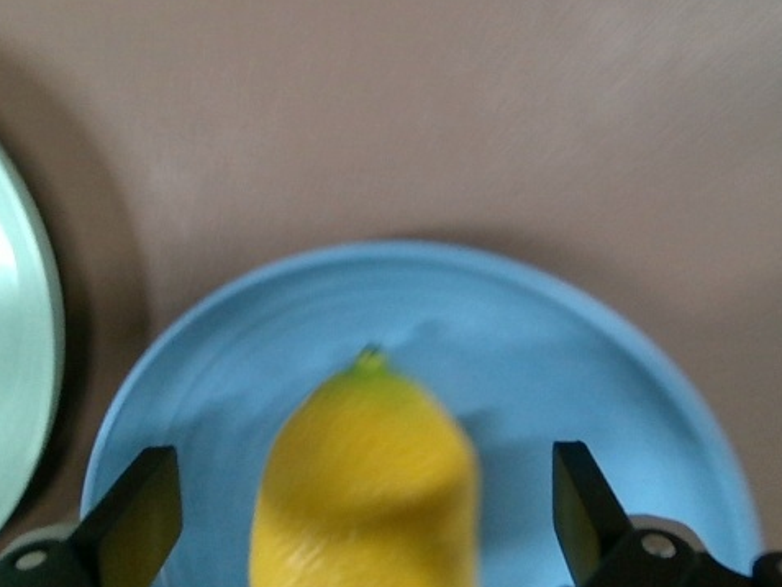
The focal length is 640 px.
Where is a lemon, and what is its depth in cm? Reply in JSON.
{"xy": [366, 497], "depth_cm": 15.6}
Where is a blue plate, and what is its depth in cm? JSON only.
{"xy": [571, 350], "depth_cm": 18.4}
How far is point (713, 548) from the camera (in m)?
0.18
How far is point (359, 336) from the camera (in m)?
0.20
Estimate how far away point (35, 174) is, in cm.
21.1
